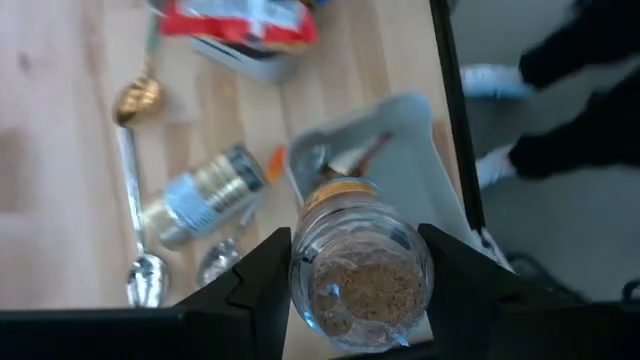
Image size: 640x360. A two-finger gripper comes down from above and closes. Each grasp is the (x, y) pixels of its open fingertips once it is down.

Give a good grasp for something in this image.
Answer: [[187, 163], [231, 231]]

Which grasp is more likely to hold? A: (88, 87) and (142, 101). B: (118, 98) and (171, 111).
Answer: B

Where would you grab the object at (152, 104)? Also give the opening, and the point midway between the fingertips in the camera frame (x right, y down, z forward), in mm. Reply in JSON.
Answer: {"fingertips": [[115, 92], [173, 120]], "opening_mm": 66, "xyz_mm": [-186, -80, 336]}

